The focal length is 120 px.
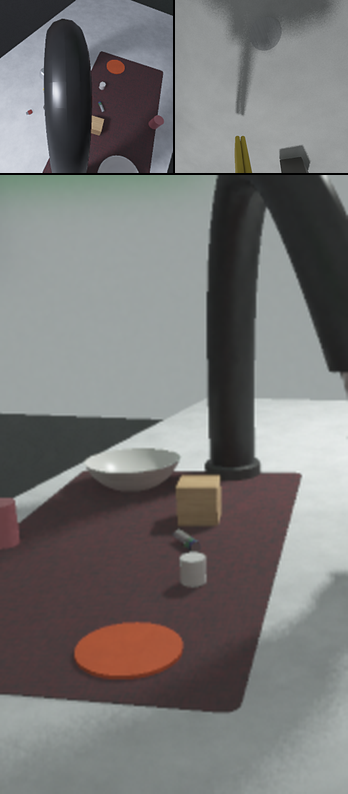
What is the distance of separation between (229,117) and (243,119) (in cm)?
1.7

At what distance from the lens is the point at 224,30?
0.098 m

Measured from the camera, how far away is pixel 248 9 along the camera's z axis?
94mm

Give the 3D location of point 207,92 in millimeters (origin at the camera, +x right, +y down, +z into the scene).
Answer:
(-61, 7, 120)

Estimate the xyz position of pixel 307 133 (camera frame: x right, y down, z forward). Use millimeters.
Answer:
(45, 49, 137)

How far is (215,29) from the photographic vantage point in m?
0.097

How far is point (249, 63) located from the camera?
4.29 inches

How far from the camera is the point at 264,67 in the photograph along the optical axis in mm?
111

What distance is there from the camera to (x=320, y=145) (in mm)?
142

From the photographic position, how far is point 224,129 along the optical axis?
13.8 cm

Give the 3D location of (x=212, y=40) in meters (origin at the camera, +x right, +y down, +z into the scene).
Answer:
(-0.046, -0.043, 0.101)

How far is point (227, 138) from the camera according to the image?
14.3 cm

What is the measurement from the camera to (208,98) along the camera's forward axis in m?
0.123

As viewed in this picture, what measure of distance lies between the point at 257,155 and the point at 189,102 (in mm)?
109
